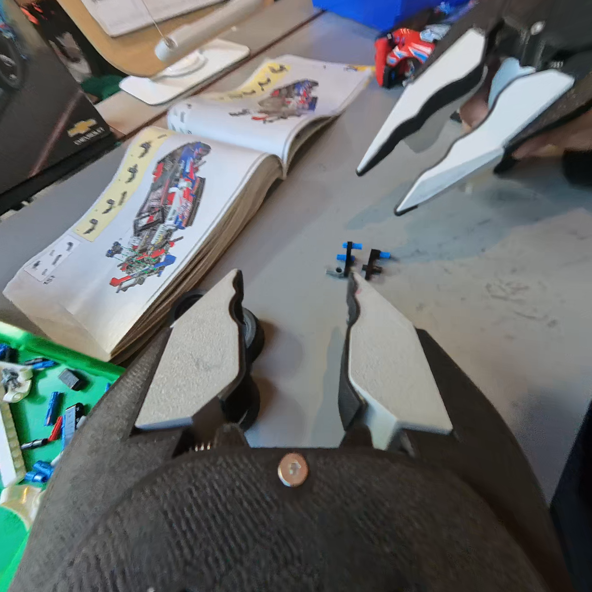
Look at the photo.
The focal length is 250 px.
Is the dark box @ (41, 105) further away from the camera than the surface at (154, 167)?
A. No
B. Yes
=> B. Yes
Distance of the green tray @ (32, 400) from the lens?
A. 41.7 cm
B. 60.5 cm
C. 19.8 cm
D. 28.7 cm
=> C. 19.8 cm
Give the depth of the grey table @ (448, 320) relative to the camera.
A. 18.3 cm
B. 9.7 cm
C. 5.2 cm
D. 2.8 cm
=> A. 18.3 cm
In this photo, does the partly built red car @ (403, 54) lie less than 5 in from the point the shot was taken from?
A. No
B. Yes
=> A. No
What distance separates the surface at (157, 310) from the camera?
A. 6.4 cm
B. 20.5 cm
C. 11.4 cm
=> B. 20.5 cm
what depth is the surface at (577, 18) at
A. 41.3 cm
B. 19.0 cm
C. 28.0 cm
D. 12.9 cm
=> D. 12.9 cm
